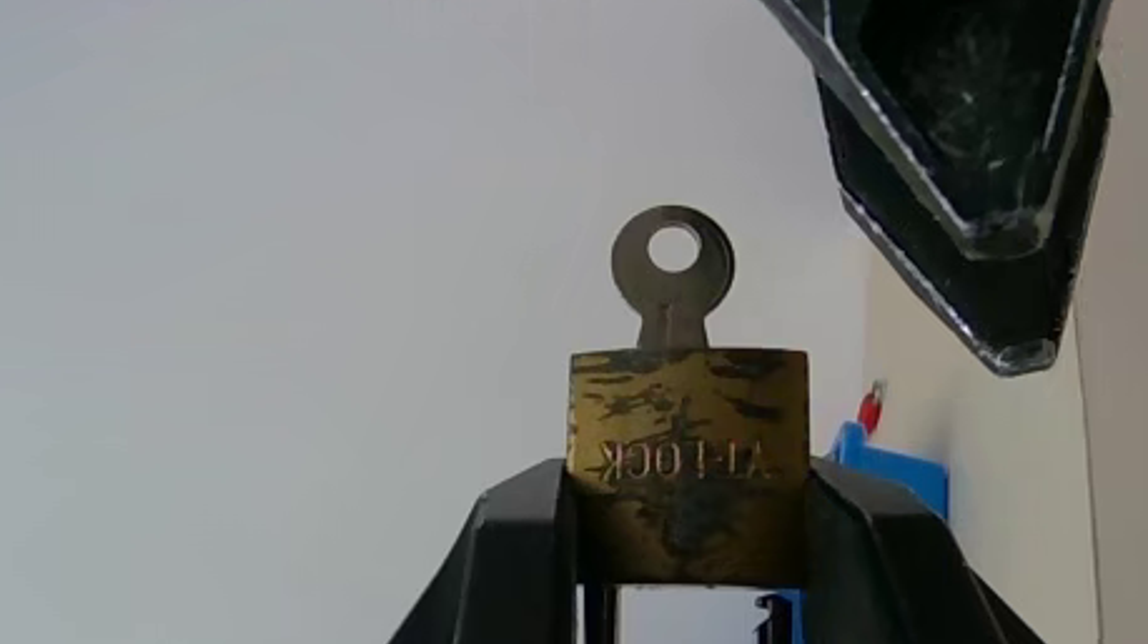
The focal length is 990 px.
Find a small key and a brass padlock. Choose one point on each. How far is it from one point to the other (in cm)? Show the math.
Small key: pixel (675, 276), depth ≈ 10.9 cm
Brass padlock: pixel (690, 467), depth ≈ 9.4 cm
Offset across the image ≈ 2.1 cm
Depth offset = 10.9 - 9.4 = 1.5 cm
Distance = √(offset across the image² + depth offset²) = √(2.1² + 1.5²) = 2.6 cm
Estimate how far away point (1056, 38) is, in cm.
7.0
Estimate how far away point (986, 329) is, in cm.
10.3
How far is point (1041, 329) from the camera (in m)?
0.098
